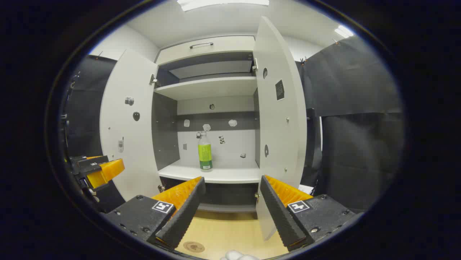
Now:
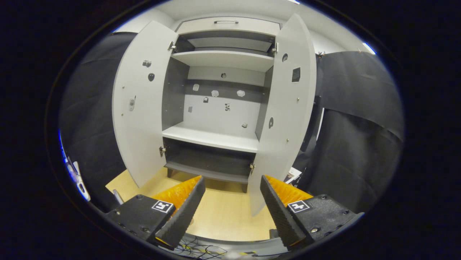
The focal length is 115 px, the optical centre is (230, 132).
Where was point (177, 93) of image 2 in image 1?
[168, 131]
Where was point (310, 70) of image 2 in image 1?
[293, 80]
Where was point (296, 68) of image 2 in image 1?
[278, 82]
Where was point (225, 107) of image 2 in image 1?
[219, 140]
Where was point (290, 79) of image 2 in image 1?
[275, 97]
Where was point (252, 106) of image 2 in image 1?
[247, 134]
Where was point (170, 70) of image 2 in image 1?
[156, 107]
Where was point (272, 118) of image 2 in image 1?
[267, 145]
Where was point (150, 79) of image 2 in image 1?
[136, 118]
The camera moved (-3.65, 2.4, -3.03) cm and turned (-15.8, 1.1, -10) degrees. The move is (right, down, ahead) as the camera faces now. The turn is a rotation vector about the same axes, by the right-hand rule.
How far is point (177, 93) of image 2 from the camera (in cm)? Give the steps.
In image 1: (168, 131)
Lens distortion: too large to triangulate
Depth by eye: about 57.8 cm
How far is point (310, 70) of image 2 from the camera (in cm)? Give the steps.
In image 1: (293, 80)
Lens distortion: too large to triangulate
Depth by eye: about 14.6 cm
